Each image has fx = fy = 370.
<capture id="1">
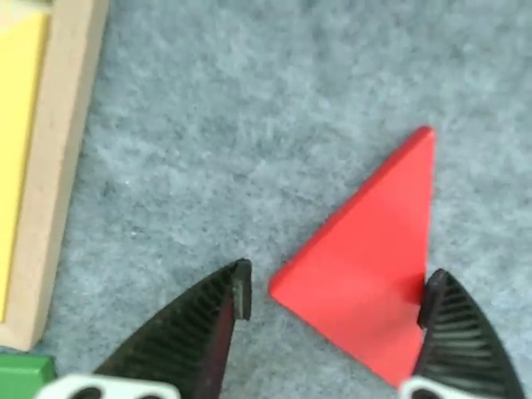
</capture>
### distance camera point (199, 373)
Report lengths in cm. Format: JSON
{"result_cm": 8}

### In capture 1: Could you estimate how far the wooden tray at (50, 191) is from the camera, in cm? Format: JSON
{"result_cm": 11}

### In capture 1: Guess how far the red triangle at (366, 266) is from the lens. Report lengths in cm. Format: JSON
{"result_cm": 11}

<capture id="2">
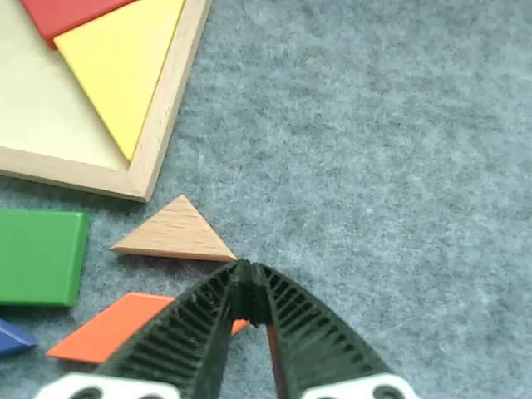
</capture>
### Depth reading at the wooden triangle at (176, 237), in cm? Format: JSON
{"result_cm": 14}

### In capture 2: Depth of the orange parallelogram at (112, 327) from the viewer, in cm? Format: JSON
{"result_cm": 13}

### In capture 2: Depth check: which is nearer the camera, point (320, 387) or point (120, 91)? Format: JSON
{"result": "point (320, 387)"}

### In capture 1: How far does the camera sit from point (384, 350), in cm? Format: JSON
{"result_cm": 12}

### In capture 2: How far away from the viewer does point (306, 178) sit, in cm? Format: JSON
{"result_cm": 16}

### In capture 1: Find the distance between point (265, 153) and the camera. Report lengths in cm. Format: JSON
{"result_cm": 11}

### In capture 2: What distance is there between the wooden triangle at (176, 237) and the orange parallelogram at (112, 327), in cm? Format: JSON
{"result_cm": 4}

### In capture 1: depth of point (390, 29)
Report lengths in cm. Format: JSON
{"result_cm": 10}

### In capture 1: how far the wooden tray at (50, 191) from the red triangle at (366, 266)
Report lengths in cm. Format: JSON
{"result_cm": 10}

